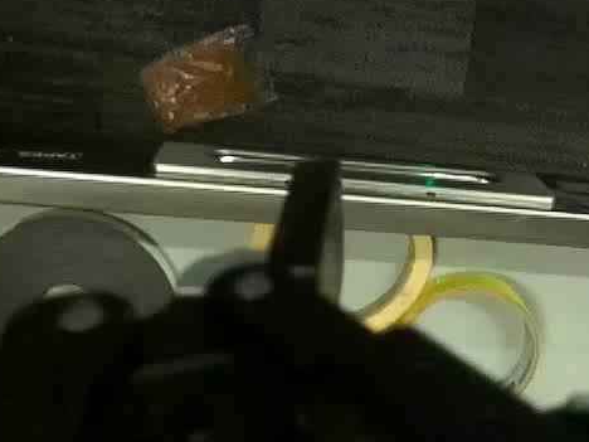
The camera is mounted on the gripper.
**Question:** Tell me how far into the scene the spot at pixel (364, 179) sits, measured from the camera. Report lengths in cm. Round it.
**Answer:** Approximately 50 cm.

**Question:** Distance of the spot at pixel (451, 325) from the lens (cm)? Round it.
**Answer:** Approximately 57 cm.

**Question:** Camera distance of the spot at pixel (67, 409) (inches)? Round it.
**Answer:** Approximately 4 in.

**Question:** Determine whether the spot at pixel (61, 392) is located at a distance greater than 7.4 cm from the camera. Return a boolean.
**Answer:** True

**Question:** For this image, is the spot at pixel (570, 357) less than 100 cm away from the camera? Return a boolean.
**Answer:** True

